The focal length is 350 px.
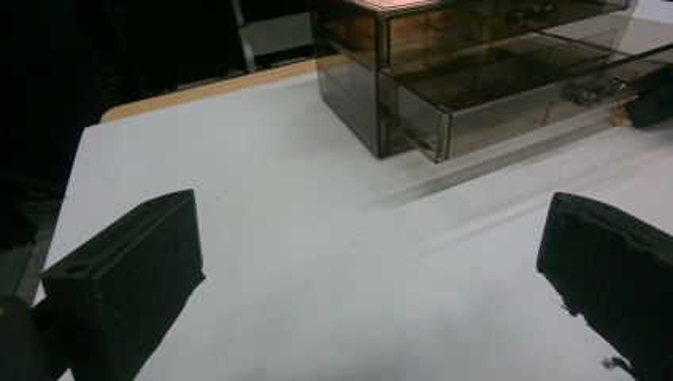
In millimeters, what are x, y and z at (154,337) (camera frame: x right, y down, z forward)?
(-38, 31, 72)

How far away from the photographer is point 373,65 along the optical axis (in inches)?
8.88

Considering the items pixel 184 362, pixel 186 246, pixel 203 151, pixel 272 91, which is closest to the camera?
pixel 186 246

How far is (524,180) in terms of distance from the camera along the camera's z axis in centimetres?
23.5

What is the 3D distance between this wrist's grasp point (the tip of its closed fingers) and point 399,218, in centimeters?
10.9

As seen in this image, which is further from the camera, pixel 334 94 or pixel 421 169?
pixel 334 94

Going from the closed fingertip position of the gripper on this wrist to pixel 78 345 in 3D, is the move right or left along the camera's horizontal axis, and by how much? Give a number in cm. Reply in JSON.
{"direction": "left", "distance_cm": 5.4}

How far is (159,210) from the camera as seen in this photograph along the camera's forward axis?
0.251 feet

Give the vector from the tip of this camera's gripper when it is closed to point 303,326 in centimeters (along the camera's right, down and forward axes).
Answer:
(-2.6, 5.9, 5.5)

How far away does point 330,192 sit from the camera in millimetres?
243

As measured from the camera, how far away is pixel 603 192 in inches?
8.61

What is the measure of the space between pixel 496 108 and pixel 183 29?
5.353 feet

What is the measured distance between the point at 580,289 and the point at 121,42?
1551 millimetres

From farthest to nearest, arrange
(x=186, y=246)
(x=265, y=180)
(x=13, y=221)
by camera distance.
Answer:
(x=13, y=221) > (x=265, y=180) > (x=186, y=246)

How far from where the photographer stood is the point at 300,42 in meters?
1.816

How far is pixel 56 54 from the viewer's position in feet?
3.307

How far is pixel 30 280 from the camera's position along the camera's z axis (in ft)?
3.260

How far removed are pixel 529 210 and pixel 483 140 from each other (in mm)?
54

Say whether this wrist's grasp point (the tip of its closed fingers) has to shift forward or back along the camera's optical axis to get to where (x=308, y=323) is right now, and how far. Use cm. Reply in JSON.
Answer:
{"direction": "forward", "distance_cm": 5.6}

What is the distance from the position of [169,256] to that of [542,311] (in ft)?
0.543

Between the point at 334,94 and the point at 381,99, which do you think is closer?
the point at 381,99

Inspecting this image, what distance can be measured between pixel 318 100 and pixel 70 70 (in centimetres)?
108.6

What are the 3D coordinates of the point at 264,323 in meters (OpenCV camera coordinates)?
(-0.036, 0.066, 0.172)

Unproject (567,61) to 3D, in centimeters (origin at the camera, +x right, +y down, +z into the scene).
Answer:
(19.1, -10.8, 28.3)

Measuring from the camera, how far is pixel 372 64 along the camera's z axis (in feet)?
0.743

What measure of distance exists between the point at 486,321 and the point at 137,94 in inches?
61.82

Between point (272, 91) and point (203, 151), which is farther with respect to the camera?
point (272, 91)
